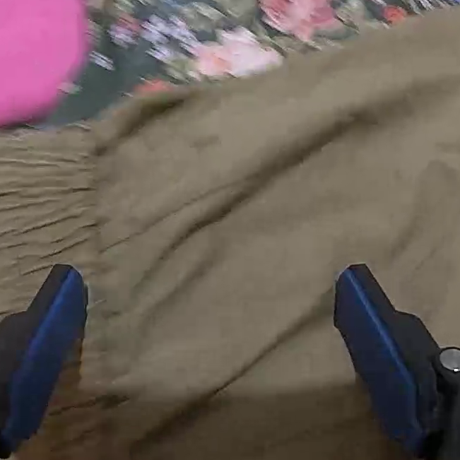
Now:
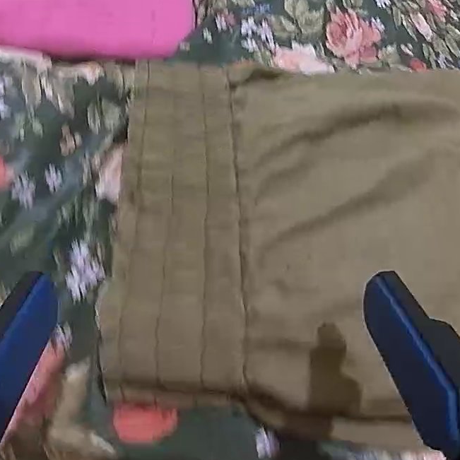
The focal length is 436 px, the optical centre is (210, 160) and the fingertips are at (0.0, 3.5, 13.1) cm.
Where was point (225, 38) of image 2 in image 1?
[128, 55]
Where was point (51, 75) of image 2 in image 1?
out of view
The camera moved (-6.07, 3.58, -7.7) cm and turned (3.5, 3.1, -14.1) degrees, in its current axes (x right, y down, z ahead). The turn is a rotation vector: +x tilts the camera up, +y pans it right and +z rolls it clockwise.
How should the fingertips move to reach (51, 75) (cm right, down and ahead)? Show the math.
Same point in image 1: out of view, so can't triangulate
Depth by eye ≈ 26.1 cm
Right of the camera ≈ -10.1 cm
Down from the camera ≈ -5.5 cm
Offset = (right, down, depth) - fingertips = (-10.1, -5.5, 26.1) - (0.0, 3.5, 13.1) = (-10.1, -9.0, 13.0) cm
Is that point where the fingertips would close? no
